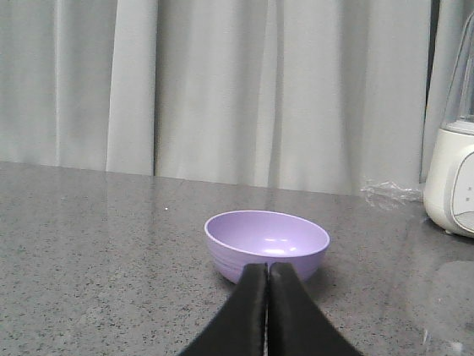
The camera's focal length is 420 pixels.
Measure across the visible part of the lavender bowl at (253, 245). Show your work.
Actual span ≈ 12.5 cm
Opposite edges: (209, 248), (328, 242)
Apparent span = √((328 - 209)² + (248 - 242)²) = 119 px
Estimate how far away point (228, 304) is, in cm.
9.2
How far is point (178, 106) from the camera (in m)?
0.854
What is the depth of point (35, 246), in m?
0.488
